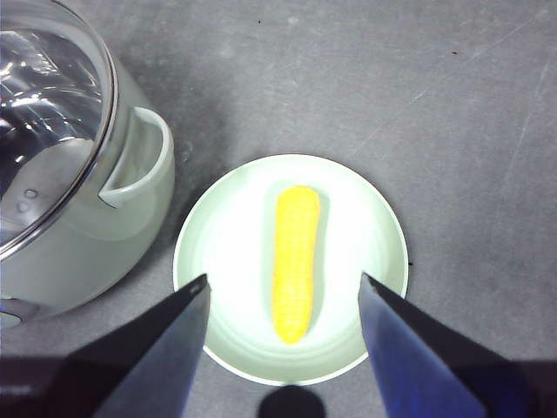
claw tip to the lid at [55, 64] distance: 0.330 m
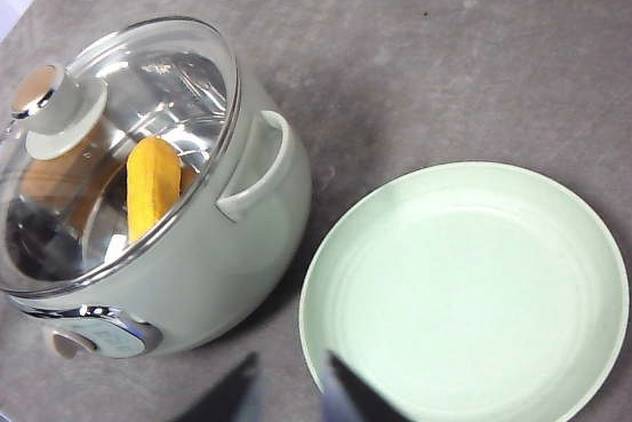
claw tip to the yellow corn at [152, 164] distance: 0.327 m
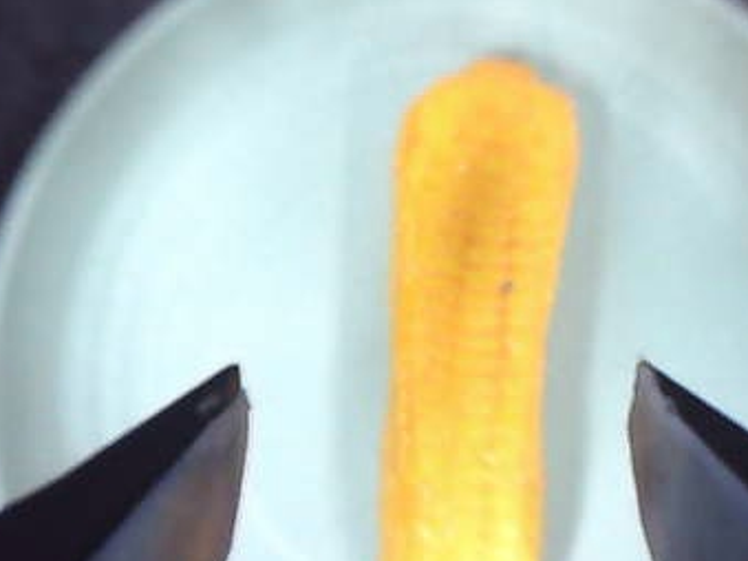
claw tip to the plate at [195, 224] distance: 0.117 m
